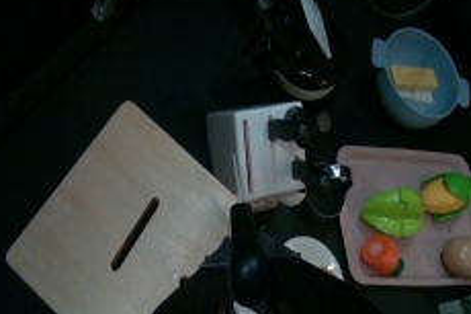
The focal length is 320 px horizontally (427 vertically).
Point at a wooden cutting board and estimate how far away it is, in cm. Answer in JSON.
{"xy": [68, 255], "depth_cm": 25.6}
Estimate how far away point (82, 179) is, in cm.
27.1
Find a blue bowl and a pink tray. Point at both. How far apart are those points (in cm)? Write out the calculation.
Blue bowl: at (406, 46), depth ~ 45.8 cm
Pink tray: at (375, 171), depth ~ 44.1 cm
Gap in the image plane ~ 14.6 cm
Depth gap = 45.8 - 44.1 = 1.7 cm
Straight-line distance = sqrt(gap in the image plane**2 + depth gap**2) = sqrt(14.6**2 + 1.7**2) = 14.7 cm
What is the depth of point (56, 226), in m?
0.259
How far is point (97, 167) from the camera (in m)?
0.275
